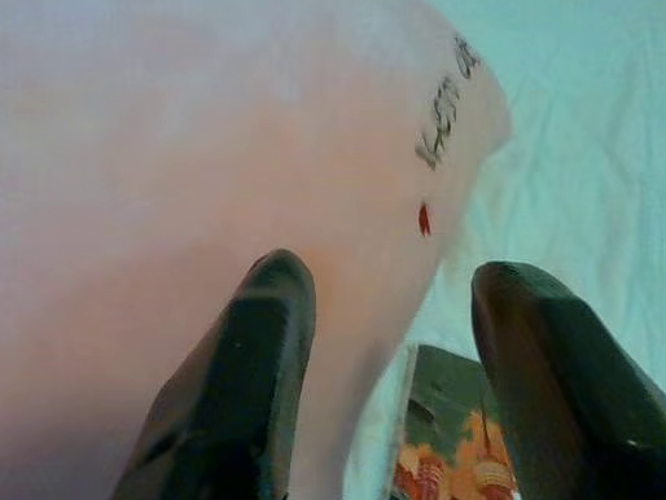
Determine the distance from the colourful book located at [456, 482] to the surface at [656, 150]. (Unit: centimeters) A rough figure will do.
42

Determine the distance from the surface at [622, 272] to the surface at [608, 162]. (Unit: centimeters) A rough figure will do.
13

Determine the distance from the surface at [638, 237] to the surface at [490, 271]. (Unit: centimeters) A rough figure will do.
39

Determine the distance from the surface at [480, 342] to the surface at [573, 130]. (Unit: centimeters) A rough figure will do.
45

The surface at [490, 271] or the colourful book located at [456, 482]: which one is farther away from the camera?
colourful book located at [456, 482]

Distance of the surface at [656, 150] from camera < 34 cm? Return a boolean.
False

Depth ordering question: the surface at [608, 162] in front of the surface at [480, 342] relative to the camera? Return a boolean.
False

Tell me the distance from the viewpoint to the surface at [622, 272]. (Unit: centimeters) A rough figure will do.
39

